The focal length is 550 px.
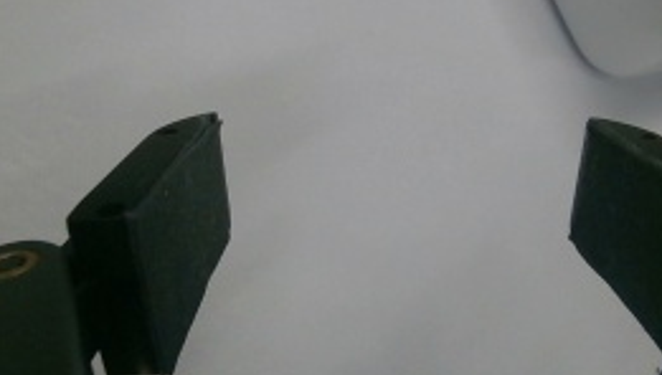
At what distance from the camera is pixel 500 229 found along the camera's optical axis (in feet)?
0.71

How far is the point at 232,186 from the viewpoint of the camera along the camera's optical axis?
0.566 feet

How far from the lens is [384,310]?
0.18 m

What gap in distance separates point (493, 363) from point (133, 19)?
16.8 centimetres

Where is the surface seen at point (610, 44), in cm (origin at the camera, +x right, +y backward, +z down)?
(13.7, -25.9, -7.0)

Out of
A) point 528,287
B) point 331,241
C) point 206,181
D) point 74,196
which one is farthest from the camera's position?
point 528,287

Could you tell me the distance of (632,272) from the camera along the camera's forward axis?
0.305ft

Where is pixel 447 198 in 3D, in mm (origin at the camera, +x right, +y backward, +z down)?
(45, -209, 4)

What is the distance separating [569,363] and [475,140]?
3.74 inches

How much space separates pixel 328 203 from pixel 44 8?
10.3 cm

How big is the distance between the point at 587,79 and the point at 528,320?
0.450 feet

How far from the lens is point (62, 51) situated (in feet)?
0.53

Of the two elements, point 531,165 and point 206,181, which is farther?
point 531,165

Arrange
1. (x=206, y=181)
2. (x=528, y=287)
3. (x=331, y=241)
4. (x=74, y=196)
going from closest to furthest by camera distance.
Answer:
1. (x=206, y=181)
2. (x=74, y=196)
3. (x=331, y=241)
4. (x=528, y=287)

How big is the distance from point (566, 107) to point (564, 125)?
0.01m

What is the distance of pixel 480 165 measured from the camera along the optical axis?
222 mm

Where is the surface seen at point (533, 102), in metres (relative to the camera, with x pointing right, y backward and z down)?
(0.094, -0.249, -0.040)

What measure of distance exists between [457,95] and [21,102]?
0.16m

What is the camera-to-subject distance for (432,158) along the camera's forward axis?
21.2cm

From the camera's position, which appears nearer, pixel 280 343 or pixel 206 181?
pixel 206 181

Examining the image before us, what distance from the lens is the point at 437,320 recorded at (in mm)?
190

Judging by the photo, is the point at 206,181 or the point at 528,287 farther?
the point at 528,287

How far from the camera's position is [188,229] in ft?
0.30
